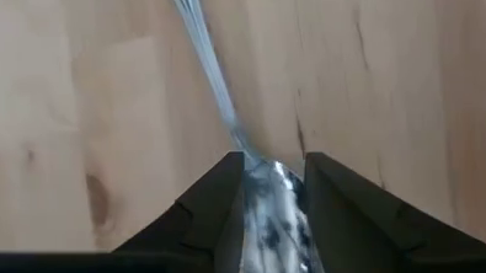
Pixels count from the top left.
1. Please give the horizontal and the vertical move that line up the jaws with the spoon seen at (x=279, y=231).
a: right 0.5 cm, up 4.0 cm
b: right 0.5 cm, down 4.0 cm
b
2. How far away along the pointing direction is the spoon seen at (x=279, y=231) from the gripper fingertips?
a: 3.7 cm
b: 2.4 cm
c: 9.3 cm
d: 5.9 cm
b
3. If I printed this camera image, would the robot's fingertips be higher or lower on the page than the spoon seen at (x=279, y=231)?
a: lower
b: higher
b
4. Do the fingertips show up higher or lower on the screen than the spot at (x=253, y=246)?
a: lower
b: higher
b
